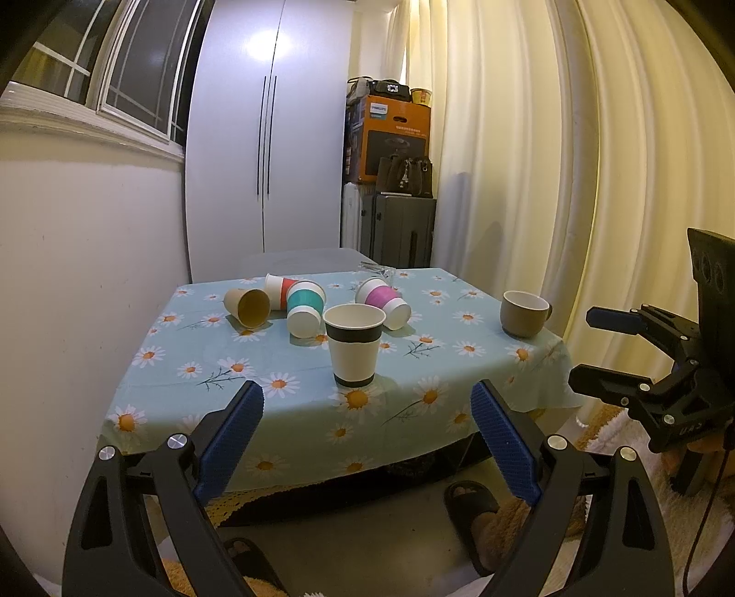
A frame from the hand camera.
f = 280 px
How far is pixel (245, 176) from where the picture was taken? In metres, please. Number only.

1.45

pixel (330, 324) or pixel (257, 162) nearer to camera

pixel (330, 324)

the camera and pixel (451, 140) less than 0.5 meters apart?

No.

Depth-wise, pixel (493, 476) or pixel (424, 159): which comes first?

pixel (493, 476)

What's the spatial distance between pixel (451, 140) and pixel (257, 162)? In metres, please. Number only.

1.11

